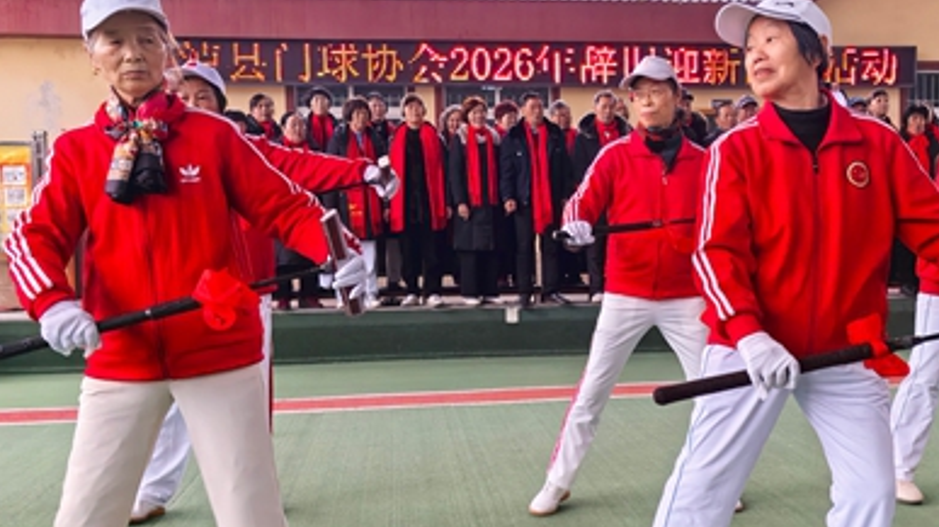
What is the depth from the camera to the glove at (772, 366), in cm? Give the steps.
Opposite edges: (760, 331), (782, 390)
Actual size parallel to the image plane ~ 13.4 cm
Size in the image = sqrt((782 - 760)**2 + (390 - 331)**2) = 63 px
Focal length ~ 1210 px
Distance = focal length * actual size / size in the image = 1210 * 13.4 / 63 = 257.4 cm
